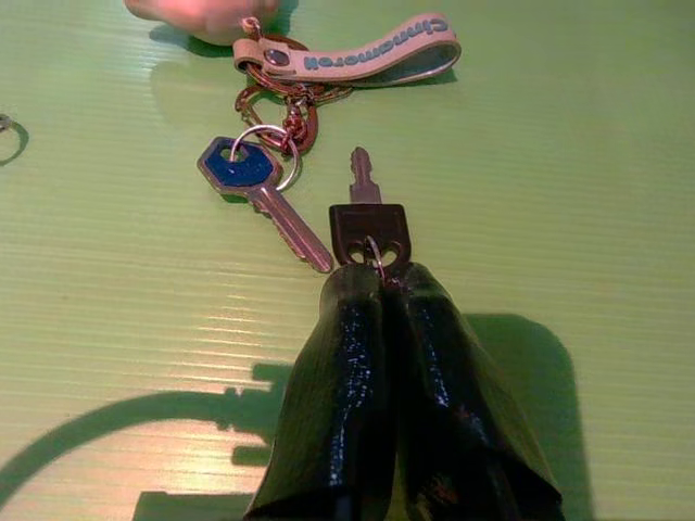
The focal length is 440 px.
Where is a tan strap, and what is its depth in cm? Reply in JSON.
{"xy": [358, 60], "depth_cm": 14.2}
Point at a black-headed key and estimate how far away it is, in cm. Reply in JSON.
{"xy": [367, 230], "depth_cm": 11.5}
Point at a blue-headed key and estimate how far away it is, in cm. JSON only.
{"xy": [244, 169], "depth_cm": 12.2}
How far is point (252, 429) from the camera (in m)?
0.10
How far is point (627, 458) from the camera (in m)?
0.10
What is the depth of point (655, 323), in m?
0.11
